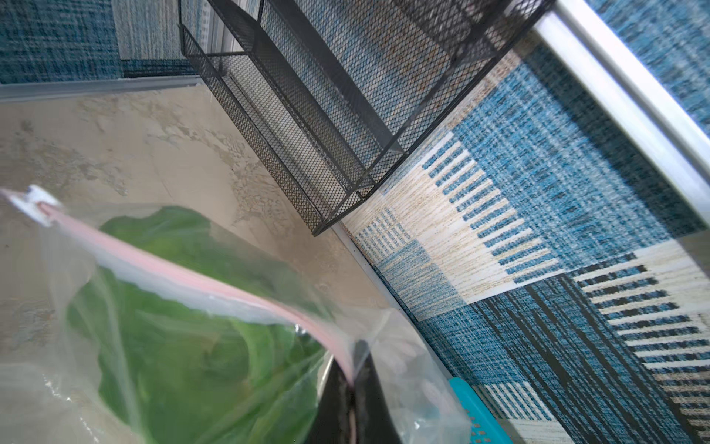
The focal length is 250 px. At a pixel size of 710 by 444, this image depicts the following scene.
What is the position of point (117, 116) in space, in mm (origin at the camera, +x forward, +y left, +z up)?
(367, 344, 142)

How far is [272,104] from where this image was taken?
0.471 metres

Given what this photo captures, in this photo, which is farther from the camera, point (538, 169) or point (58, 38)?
point (58, 38)

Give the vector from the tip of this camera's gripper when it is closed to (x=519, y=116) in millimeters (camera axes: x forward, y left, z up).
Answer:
(181, -186, 157)

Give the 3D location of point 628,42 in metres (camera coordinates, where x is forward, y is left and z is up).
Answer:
(0.208, -0.232, 0.138)

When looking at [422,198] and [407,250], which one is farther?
[407,250]

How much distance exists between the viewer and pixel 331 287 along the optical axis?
415 millimetres

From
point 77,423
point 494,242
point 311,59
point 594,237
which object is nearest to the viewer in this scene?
point 77,423

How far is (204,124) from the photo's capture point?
1.434ft

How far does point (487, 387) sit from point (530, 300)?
202 millimetres

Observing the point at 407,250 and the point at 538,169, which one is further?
the point at 407,250

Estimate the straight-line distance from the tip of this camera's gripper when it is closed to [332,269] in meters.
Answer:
0.341

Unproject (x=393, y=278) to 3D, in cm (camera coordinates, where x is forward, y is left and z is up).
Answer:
(48.2, -8.2, -10.5)

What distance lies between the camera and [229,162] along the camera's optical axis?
1.397 feet

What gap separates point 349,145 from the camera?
41.0 centimetres

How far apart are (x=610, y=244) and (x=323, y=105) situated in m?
0.415

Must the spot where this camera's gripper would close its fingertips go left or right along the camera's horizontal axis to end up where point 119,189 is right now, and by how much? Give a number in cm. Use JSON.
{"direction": "left", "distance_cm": 30.1}

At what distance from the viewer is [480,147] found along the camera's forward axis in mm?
313

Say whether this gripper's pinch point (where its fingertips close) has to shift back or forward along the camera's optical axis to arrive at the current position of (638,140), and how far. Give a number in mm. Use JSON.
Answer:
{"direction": "forward", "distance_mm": 108}

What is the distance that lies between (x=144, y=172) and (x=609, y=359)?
65.5 cm

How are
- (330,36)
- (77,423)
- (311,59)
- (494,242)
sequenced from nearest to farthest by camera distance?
1. (77,423)
2. (494,242)
3. (330,36)
4. (311,59)

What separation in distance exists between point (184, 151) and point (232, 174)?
0.075 m

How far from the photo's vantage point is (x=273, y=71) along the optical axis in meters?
0.448

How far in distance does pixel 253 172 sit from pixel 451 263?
36.6 cm

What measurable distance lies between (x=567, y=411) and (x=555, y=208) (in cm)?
30.6

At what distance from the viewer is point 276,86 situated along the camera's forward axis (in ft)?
1.497

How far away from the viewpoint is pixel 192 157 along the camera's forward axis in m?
0.396
